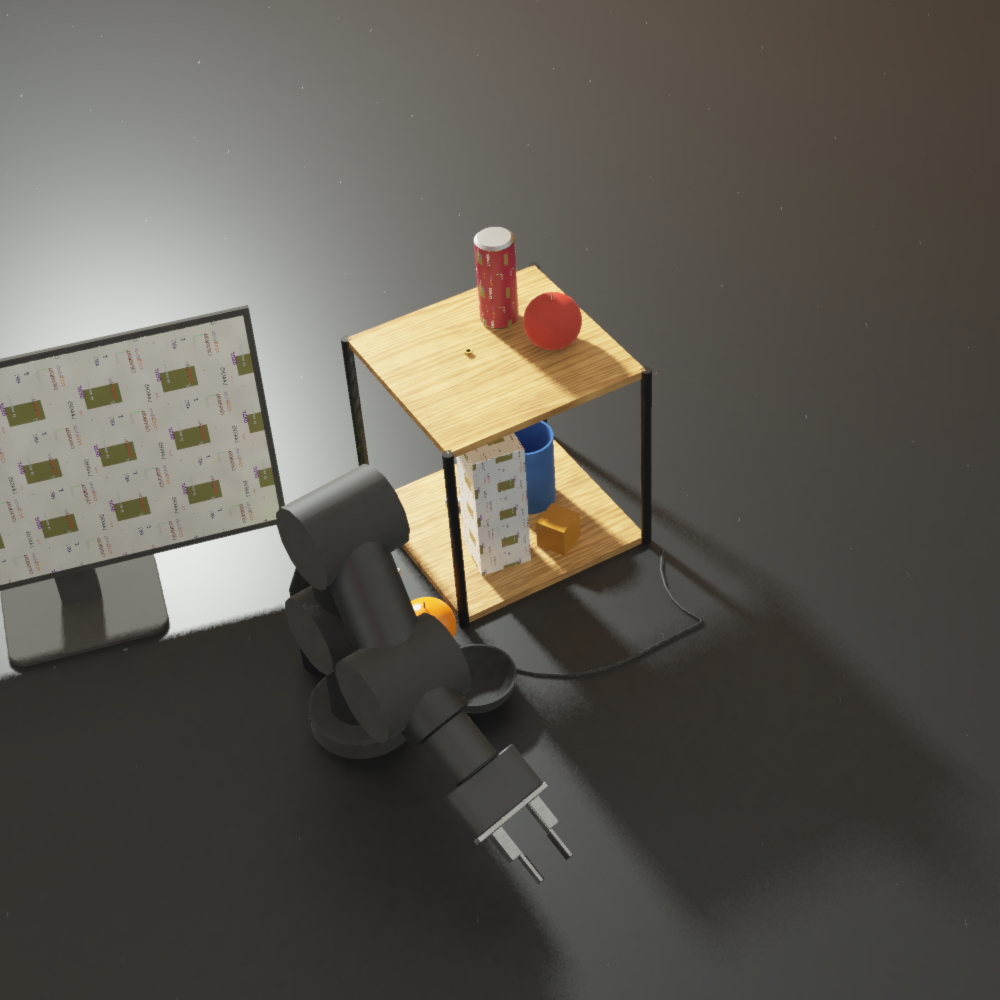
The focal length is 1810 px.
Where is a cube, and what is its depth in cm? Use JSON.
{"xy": [558, 529], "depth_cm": 251.4}
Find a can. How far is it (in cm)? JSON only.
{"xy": [496, 277], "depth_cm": 237.6}
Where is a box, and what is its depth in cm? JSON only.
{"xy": [495, 504], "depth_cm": 244.0}
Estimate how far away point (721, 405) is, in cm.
277.7
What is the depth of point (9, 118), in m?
3.527
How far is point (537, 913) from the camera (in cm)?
212.1
